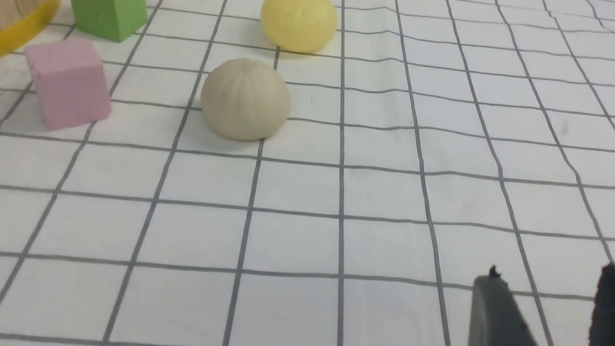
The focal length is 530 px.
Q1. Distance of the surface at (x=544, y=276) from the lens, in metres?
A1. 0.269

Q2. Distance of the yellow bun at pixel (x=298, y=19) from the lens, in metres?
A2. 0.378

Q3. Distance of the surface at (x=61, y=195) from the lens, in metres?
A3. 0.285

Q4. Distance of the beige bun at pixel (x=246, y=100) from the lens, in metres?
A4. 0.302

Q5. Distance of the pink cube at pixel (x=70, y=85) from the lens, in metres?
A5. 0.305

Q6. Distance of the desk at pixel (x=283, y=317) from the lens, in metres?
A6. 0.243

